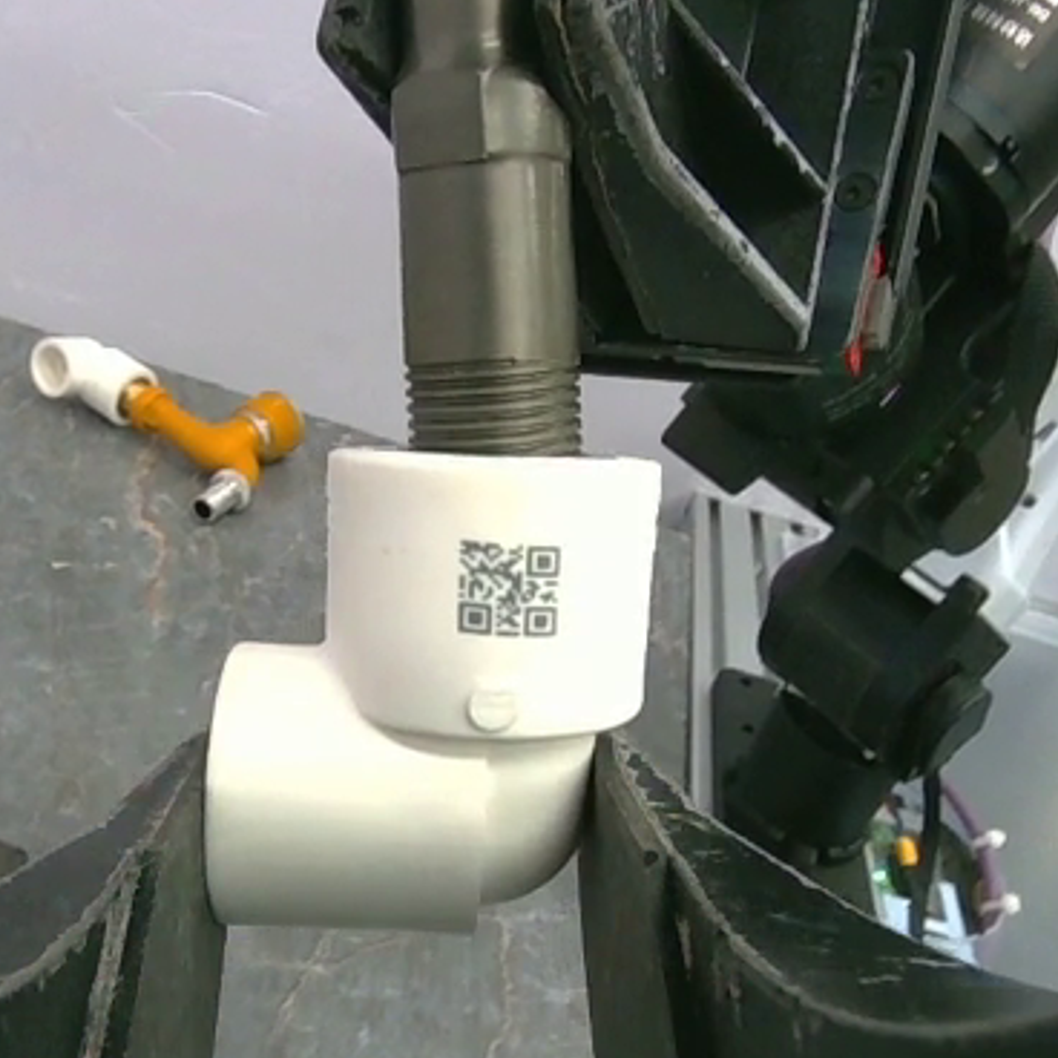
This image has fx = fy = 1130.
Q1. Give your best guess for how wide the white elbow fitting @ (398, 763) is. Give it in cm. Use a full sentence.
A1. Side to side, the width of the white elbow fitting @ (398, 763) is about 4.6 centimetres.

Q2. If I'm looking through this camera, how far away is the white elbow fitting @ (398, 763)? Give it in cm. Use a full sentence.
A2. The white elbow fitting @ (398, 763) appears at a camera distance of 12.1 centimetres.

